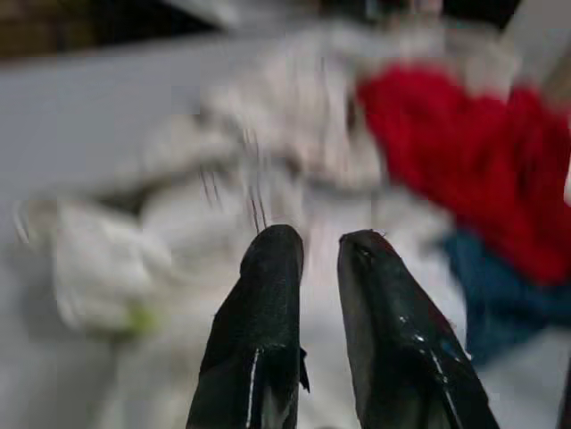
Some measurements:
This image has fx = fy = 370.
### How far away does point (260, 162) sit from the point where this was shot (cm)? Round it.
28 centimetres

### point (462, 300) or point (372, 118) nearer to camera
Point (462, 300)

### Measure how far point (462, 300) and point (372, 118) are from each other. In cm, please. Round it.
19 centimetres

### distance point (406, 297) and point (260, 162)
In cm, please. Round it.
23 centimetres

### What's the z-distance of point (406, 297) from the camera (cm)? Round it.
7 centimetres

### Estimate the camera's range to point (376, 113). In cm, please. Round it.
35 centimetres

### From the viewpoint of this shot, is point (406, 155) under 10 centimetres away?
No

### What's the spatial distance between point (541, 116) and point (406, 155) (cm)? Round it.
12 centimetres

